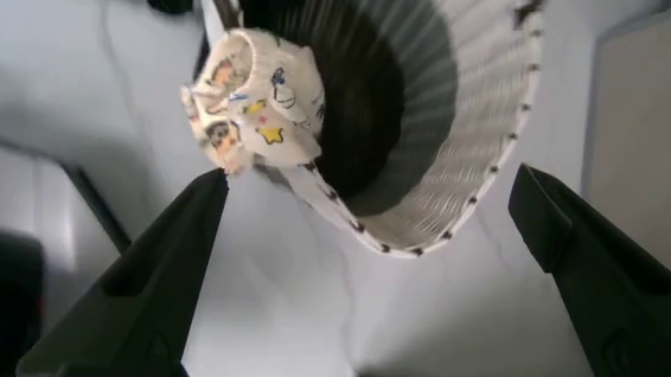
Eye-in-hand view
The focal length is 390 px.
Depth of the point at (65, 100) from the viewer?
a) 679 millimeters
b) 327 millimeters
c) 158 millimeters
a
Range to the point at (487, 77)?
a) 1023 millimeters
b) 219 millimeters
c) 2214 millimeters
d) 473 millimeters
d
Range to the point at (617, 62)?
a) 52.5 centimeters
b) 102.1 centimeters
b
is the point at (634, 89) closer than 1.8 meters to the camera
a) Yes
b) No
a
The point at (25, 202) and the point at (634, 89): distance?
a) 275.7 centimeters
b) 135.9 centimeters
b
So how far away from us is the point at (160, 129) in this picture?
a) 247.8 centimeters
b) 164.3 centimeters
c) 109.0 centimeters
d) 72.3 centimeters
d
